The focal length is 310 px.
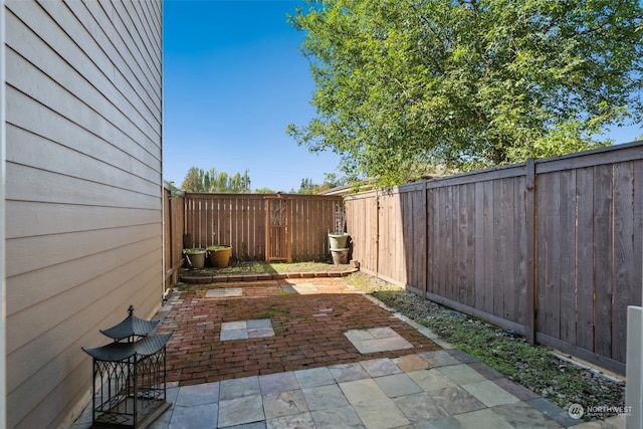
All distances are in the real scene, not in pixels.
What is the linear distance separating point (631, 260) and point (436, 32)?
542 centimetres

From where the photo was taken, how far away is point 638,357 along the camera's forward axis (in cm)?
81

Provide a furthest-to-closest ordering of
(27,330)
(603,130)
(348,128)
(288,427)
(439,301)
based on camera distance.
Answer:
1. (348,128)
2. (603,130)
3. (439,301)
4. (288,427)
5. (27,330)

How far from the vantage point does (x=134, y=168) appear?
10.1ft

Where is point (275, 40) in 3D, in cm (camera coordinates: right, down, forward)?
(-121, -459, 820)

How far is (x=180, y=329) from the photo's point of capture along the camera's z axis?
3.36 meters

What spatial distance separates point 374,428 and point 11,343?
1790 mm

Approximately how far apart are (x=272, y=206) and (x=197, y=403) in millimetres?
5701

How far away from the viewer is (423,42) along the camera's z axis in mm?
5980

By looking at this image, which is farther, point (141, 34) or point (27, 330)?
point (141, 34)

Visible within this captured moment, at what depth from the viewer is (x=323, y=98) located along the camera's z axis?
780 cm

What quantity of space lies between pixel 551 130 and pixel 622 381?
12.5ft

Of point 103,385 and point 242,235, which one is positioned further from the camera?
point 242,235

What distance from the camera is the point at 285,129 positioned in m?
8.65

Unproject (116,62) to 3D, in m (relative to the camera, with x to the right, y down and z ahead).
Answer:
(-1.69, -1.25, 2.55)

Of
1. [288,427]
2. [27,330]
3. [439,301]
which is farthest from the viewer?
[439,301]

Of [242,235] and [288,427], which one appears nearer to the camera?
[288,427]

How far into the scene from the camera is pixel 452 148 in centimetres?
611

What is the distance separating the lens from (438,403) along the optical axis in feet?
6.56

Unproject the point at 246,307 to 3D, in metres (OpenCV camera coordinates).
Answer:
(-1.00, 1.25, 4.15)

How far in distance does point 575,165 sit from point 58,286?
364 cm

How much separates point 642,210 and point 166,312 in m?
4.66

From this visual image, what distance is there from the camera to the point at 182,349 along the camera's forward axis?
284 centimetres
